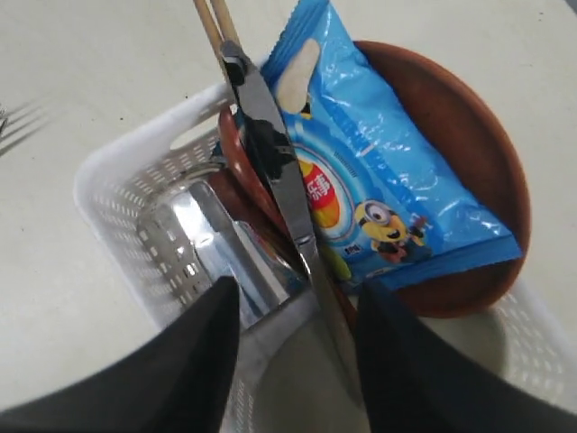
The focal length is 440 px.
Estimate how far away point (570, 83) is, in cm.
33.2
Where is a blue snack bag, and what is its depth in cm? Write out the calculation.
Location: (398, 220)
Edge pixels: (269, 58), (440, 275)
Apparent size = √((440 - 269)² + (275 - 58)²) = 276 px
Actual size ≈ 12.7 cm
Distance from the camera = focal length · actual size / apparent size = 440 · 12.7 / 276 = 20.2 cm
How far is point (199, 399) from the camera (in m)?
0.075
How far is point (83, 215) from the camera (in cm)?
18.7
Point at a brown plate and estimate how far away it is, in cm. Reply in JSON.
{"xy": [452, 116], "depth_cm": 17.3}
